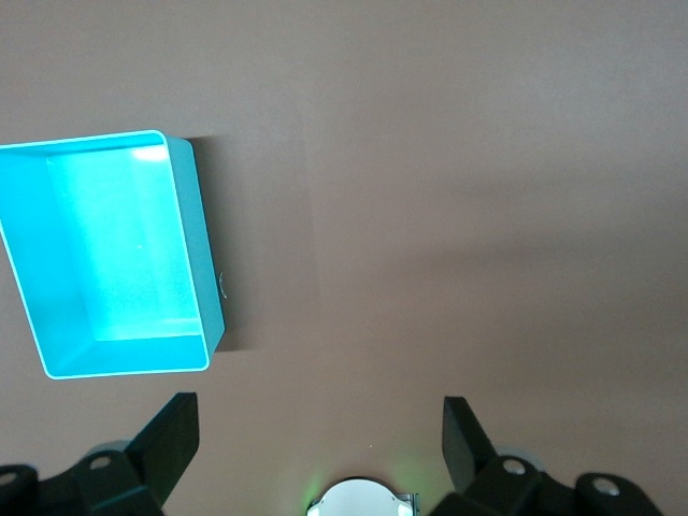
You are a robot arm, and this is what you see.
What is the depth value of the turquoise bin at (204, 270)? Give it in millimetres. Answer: roughly 596 millimetres
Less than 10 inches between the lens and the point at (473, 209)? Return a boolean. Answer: false
